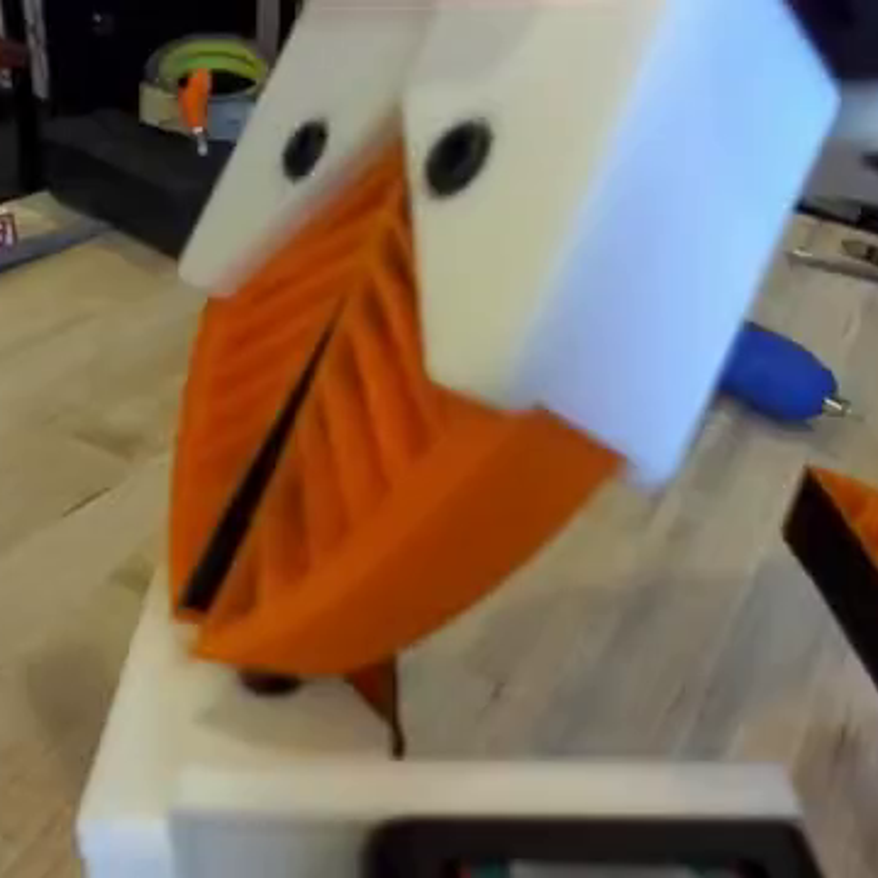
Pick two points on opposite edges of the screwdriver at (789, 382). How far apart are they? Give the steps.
True size ≈ 4.7 cm
Endpoints: (771, 419), (806, 349)
Size in pixels = √((806 − 771)² + (419 − 349)²) = 78 px
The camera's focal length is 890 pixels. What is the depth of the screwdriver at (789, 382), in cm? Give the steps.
Distance = focal length × true size / size in pixels = 890 × 4.7 / 78 = 53.6 cm
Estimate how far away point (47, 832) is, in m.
0.293
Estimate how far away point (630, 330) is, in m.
0.104
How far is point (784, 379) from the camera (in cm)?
53.9
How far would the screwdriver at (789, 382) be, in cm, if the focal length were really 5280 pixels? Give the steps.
Distance = focal length × true size / size in pixels = 5280 × 4.7 / 78 = 318.2 cm
